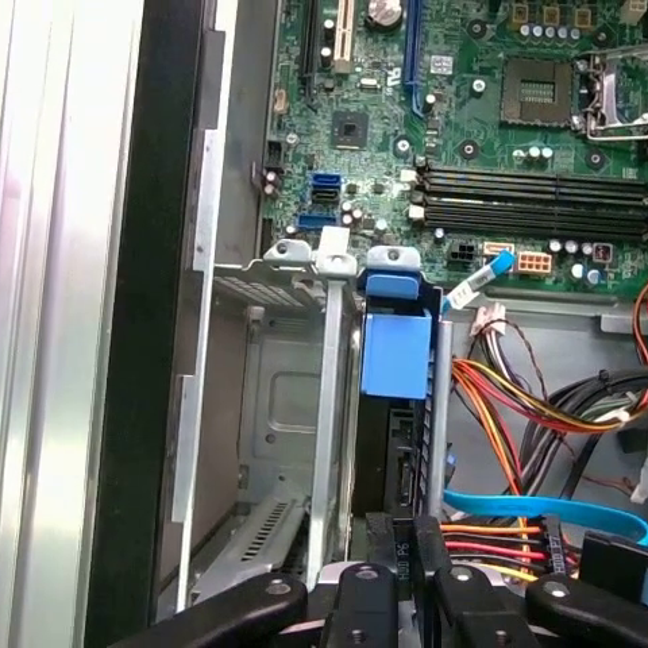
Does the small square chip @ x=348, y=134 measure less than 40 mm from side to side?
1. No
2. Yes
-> 2. Yes
